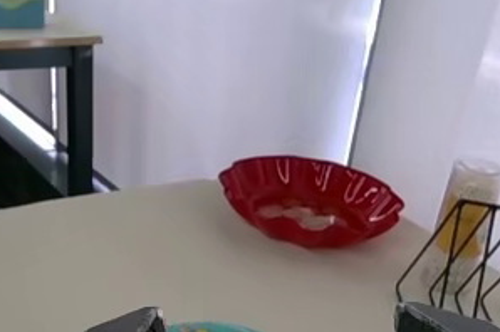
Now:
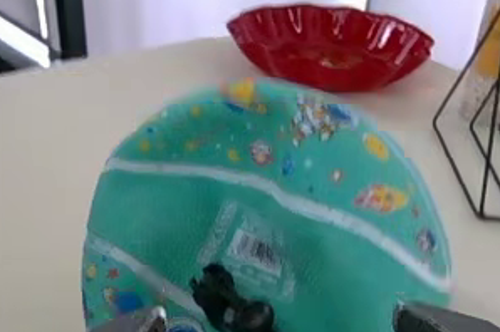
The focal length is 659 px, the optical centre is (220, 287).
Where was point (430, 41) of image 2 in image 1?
[401, 204]
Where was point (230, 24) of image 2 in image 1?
[222, 175]
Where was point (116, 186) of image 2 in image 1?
out of view
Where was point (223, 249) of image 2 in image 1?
out of view
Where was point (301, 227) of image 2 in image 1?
out of view
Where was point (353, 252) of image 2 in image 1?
out of view
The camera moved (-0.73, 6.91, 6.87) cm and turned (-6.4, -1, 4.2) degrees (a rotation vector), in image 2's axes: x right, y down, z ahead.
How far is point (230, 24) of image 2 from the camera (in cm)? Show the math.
Match in image 1: (222, 175)
Lens distortion: small
With the camera's turn undone = (222, 175) rotated by (6.4, 1, -4.2) degrees = (223, 97)
Parallax in y = 97 - 24 = 73 px
Pixels from centre = 97 - 287 = -190 px
Depth = (focal length * move down - pixels from centre * move ahead) / parallax = (659 * 6.91 - (-190) * 6.87) / 73 = (4553.69 - (-1305.3)) / 73 = 5858.99 / 73 = 80.3 cm
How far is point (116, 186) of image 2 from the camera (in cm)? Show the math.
Match in image 1: out of view, so can't triangulate
Depth by eye: about 31.6 cm
